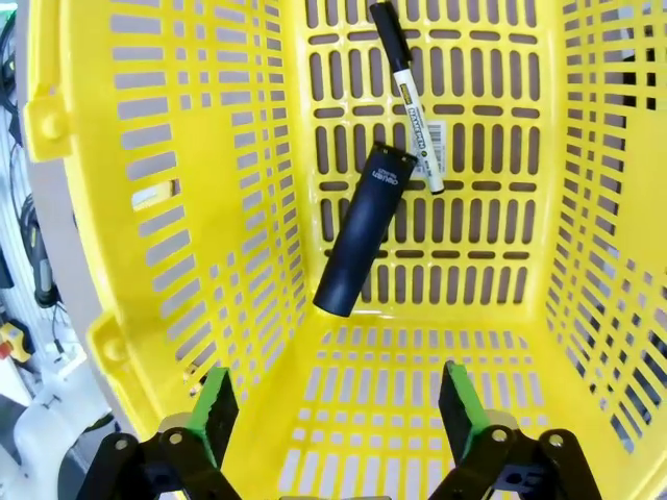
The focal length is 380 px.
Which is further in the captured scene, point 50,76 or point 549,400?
point 549,400

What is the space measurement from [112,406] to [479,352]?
0.514m

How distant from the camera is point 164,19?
12.4 cm

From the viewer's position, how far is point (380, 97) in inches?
9.51

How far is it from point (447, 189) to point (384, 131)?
0.200 feet

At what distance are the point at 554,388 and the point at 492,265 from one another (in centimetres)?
10.5

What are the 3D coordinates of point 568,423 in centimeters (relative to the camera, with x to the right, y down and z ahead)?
(14.5, 10.1, 18.8)

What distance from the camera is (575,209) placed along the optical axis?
0.215m

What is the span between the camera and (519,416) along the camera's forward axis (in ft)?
0.692

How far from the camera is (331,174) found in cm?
27.0

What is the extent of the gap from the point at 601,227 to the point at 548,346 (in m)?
0.104

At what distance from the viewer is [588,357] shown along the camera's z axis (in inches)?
7.71

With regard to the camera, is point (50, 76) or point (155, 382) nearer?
point (50, 76)

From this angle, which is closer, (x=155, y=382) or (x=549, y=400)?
(x=155, y=382)

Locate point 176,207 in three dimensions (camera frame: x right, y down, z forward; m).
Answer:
(-0.067, -0.023, 0.152)

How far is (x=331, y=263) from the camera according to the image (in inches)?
9.87

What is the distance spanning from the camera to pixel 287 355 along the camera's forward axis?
26.7 centimetres

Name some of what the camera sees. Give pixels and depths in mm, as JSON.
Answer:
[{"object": "black cap", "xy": [391, 36], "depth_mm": 211}, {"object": "basket", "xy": [155, 207], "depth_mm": 140}, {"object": "black stapler", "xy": [362, 229], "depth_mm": 238}]
